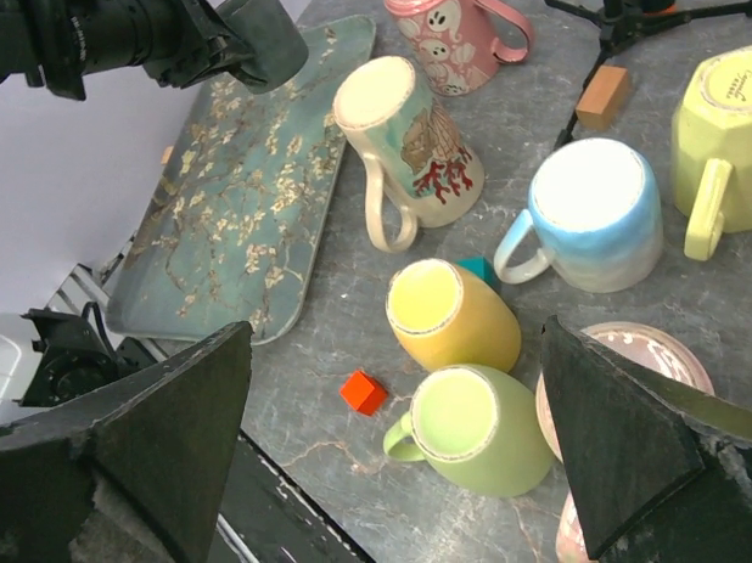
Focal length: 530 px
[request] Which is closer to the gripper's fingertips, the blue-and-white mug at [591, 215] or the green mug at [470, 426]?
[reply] green mug
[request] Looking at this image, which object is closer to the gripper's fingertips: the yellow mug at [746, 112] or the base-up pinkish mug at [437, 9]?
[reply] yellow mug
